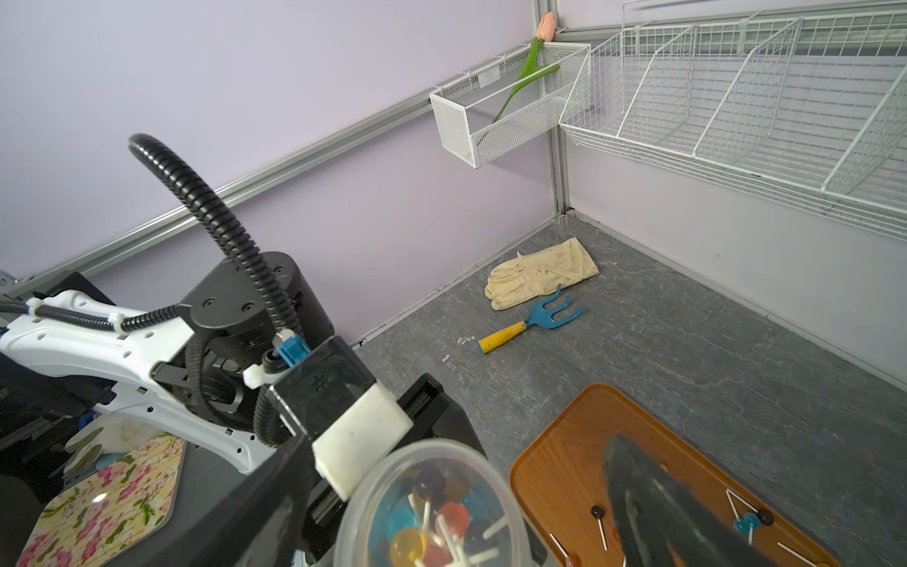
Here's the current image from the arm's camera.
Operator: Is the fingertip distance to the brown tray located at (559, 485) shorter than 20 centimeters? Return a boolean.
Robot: False
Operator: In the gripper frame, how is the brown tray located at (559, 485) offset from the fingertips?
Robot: 14.1 centimeters right, 35.4 centimeters down, 21.4 centimeters forward
